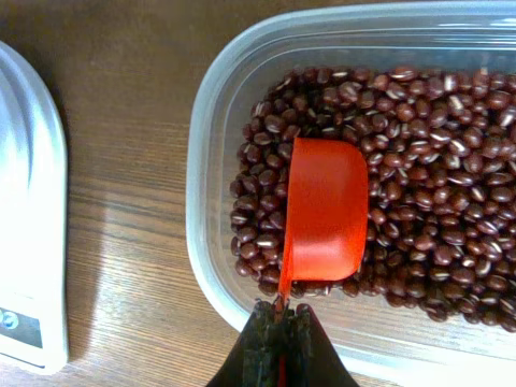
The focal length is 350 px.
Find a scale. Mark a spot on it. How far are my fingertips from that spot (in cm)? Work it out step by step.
Where the fingertips would meet: pixel (288, 321), depth ≈ 9.5 cm
Scale: pixel (6, 141), depth ≈ 19.7 cm
Ahead = object depth − fingertip depth = 19.7 − 9.5 = 10.2 cm
Right of the fingertips ≈ -16.1 cm
Down from the fingertips ≈ -6.4 cm
Total distance = √(ahead² + right² + down²) = √(10.2² + (-16.1)² + (-6.4)²) = 20.1 cm
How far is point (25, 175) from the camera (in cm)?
20.3
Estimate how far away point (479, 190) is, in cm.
12.7
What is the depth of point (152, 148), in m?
0.22
